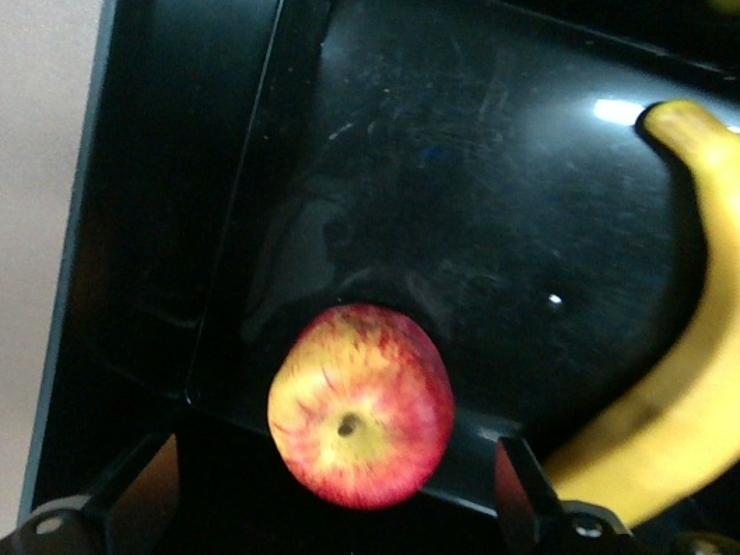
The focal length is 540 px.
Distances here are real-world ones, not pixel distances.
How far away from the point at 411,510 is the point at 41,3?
0.284 meters

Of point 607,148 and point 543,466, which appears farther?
point 543,466

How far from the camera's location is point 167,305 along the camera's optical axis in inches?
8.63

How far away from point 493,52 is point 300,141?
8.7cm

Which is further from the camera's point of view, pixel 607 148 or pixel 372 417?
pixel 607 148

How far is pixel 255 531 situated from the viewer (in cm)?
22.0

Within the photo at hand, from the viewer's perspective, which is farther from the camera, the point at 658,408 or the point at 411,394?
the point at 658,408

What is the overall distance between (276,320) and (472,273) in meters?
0.093

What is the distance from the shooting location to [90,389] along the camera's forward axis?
184 mm

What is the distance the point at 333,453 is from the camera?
189mm

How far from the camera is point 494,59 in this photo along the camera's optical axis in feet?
0.701

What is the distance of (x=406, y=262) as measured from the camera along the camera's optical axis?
0.239 meters

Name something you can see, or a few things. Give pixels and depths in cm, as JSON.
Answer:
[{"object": "banana", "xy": [730, 330], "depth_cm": 19.6}, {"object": "tray floor", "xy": [451, 161], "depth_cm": 22.5}]

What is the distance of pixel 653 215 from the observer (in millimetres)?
219

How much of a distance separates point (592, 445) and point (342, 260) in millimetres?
131

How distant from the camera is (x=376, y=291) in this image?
24.4 centimetres

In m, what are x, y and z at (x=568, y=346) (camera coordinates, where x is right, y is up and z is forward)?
(0.087, -0.030, 0.237)

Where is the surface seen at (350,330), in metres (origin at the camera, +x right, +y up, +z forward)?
(-0.007, -0.019, 0.197)
